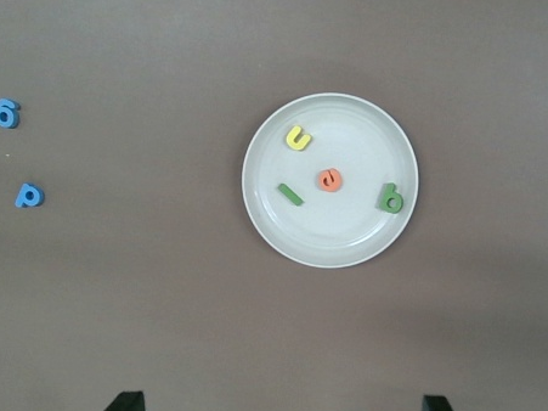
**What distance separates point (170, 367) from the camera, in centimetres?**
Close to 63.6 centimetres.

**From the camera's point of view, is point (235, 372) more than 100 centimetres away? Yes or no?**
no

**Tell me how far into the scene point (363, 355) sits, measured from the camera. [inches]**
Approximately 23.2 inches.

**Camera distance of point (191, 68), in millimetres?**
Approximately 554 millimetres.

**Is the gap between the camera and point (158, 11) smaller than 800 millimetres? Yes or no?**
yes

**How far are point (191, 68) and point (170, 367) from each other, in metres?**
About 0.385 metres apart.

